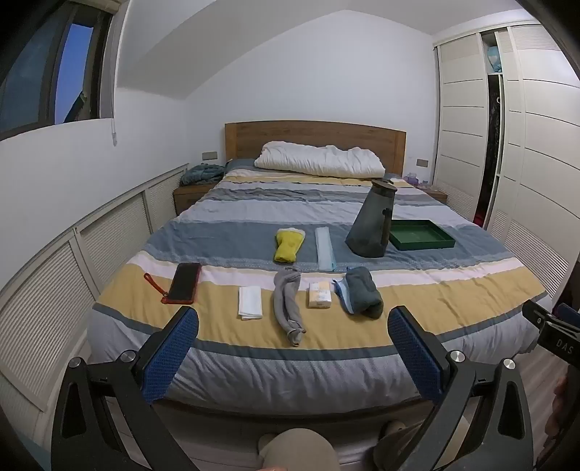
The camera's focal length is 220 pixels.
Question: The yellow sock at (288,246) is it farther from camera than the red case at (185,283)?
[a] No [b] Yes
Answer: b

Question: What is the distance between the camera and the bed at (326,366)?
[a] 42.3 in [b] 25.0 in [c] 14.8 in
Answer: c

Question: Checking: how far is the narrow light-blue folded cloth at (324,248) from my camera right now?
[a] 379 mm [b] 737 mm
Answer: b

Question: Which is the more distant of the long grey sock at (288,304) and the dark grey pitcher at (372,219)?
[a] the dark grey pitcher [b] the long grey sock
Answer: a

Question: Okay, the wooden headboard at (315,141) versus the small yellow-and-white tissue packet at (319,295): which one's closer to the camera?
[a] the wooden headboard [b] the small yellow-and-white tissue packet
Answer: b

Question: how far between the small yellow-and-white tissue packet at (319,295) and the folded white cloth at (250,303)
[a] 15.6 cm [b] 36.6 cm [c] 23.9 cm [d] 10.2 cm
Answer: a

